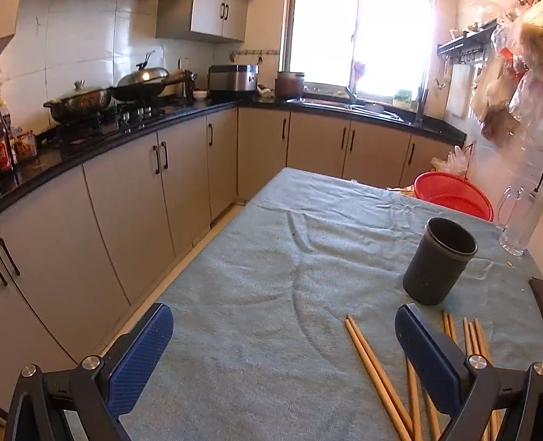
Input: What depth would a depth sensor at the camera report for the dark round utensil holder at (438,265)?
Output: 276 mm
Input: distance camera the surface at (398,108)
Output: 1700 mm
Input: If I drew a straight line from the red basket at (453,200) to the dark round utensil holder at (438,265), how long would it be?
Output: 832 mm
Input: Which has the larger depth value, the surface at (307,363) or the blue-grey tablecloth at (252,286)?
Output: the blue-grey tablecloth at (252,286)
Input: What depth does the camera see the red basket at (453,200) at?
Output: 892 mm
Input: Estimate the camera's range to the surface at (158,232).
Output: 1158 mm
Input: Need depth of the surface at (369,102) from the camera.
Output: 1613 mm
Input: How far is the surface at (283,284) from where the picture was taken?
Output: 337 mm
